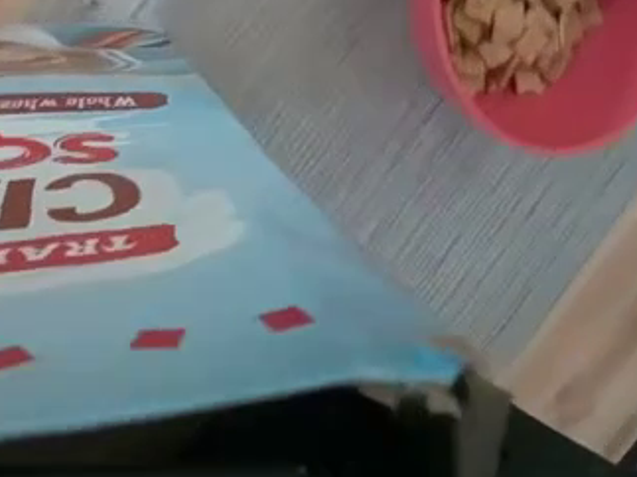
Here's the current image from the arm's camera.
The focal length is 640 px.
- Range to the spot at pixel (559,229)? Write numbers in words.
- Forty-two centimetres.
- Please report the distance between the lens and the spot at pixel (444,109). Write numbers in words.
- Thirty-seven centimetres.
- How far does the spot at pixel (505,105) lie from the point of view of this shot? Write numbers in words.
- Thirty-five centimetres.
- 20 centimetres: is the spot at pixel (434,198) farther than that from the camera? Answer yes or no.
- Yes.
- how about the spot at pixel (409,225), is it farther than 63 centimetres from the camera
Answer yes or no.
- No.
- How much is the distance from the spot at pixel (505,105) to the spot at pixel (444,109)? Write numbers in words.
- Three centimetres.
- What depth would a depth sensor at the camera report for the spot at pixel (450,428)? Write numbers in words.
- Seven centimetres.
